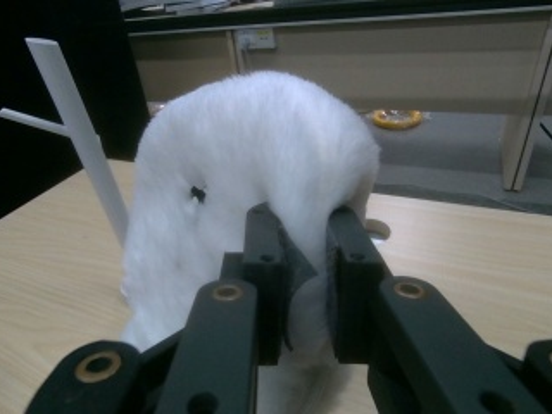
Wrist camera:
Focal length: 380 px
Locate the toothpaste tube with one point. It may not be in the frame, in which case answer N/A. N/A
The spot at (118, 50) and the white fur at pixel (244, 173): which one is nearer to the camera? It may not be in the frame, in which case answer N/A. the white fur at pixel (244, 173)
